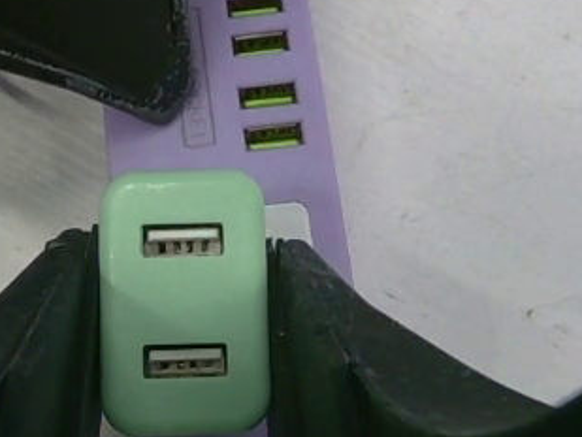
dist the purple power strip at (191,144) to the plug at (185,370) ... 2.7 in
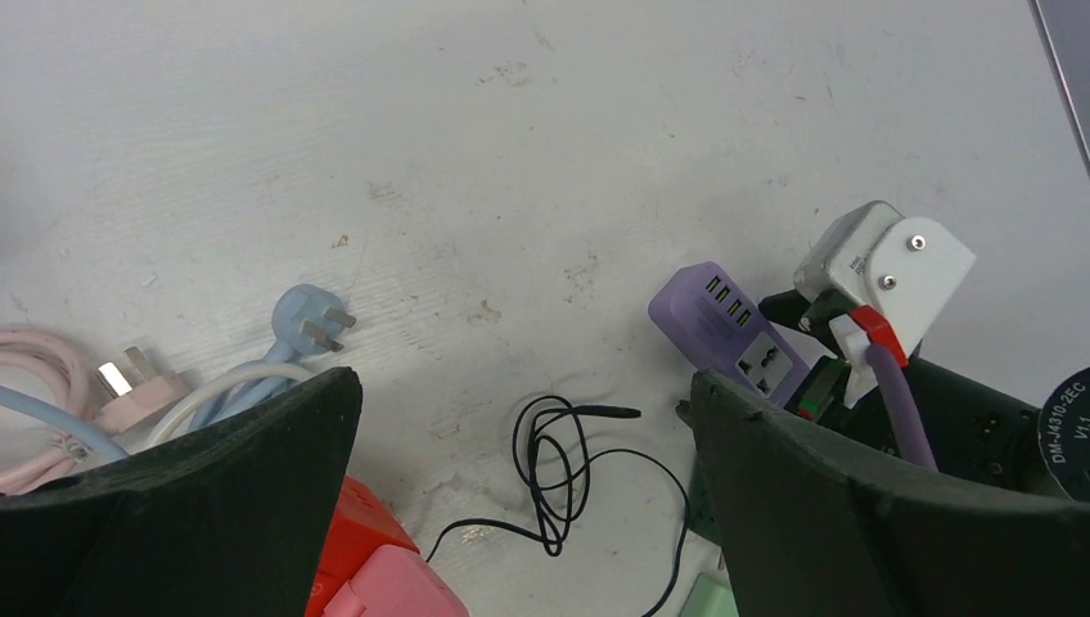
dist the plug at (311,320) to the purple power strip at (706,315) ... 9.4 in
